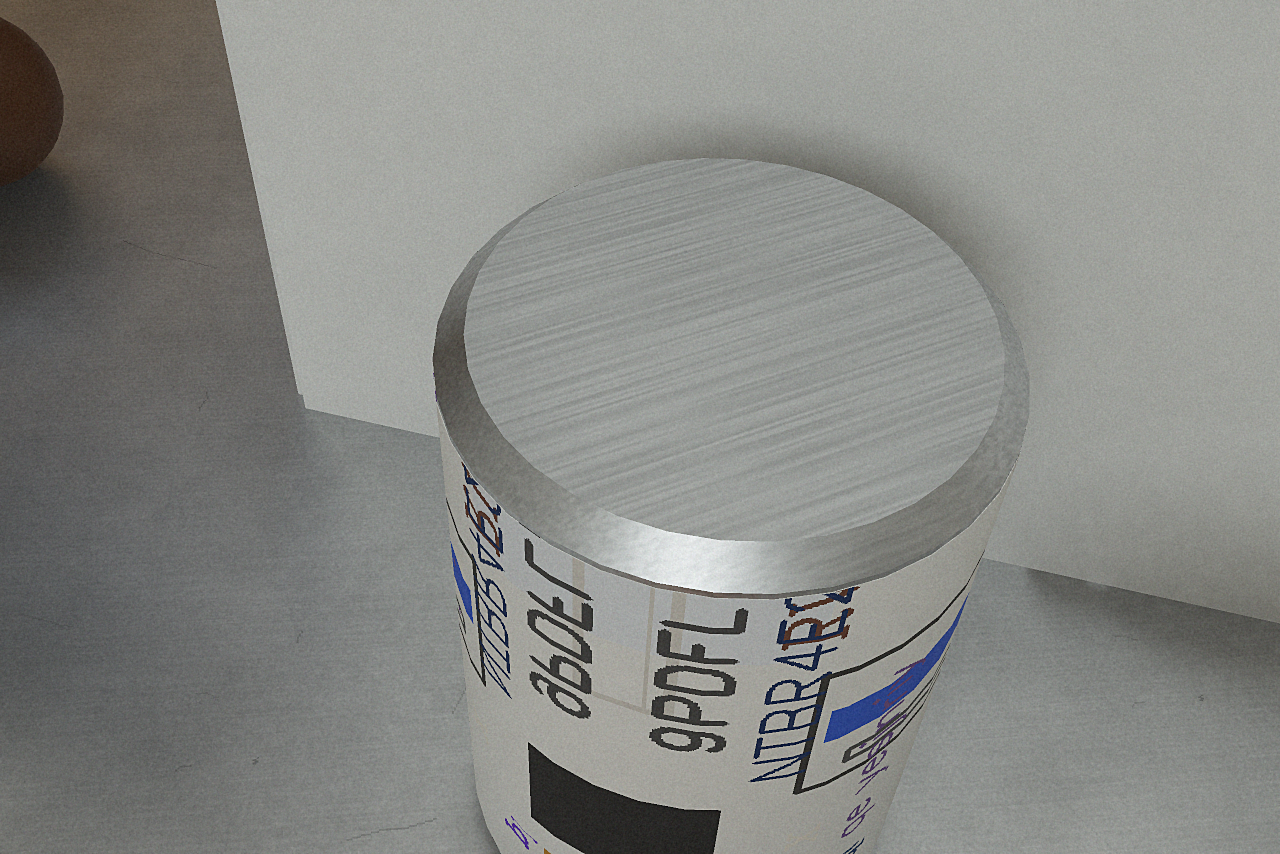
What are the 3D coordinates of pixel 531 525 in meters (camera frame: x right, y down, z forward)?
(-0.012, 0.011, 0.157)

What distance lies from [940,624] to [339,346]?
0.156 m

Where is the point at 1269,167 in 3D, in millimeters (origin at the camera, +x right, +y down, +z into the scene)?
(93, -38, 208)

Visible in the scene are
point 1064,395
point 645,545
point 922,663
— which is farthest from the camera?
point 1064,395

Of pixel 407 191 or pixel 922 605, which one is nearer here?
pixel 922 605

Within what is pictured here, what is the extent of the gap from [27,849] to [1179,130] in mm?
219

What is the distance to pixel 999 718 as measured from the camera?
26.4 cm

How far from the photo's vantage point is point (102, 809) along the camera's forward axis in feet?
0.806

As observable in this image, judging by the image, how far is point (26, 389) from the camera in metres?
0.309

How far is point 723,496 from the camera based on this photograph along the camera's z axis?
0.511 feet

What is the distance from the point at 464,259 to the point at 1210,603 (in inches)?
6.36

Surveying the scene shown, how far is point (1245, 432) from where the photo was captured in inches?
9.72

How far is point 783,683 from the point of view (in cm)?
16.7

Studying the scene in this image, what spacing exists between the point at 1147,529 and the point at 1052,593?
0.93 inches

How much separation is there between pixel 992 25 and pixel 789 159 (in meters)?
0.040

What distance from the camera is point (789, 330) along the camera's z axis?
0.173 m

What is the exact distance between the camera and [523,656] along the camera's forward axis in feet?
0.589

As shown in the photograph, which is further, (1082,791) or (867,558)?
(1082,791)

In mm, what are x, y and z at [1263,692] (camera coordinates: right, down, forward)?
(119, 51, 270)

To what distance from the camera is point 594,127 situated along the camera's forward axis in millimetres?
234

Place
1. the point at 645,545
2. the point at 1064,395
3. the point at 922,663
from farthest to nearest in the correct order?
1. the point at 1064,395
2. the point at 922,663
3. the point at 645,545

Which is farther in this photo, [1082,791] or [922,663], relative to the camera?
[1082,791]

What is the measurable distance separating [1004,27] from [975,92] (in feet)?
0.038
